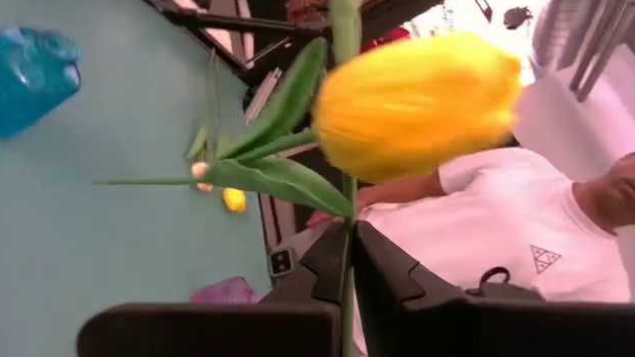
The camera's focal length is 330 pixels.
The range from the camera to the spot at pixel (33, 243) is 11.4 inches.
The photo places the spot at pixel (56, 136) at a depth of 13.5 inches.
The spot at pixel (586, 116) is at a depth of 124.1 inches.
Going straight from the spot at pixel (56, 136) to the spot at pixel (586, 116) covers 160.7 inches.
Ranking the spot at pixel (97, 101) and the spot at pixel (27, 127) by depth, the farther comes out as the spot at pixel (97, 101).
The straight-line distance between the spot at pixel (36, 25) and the spot at pixel (33, 243) is 9.8 inches.
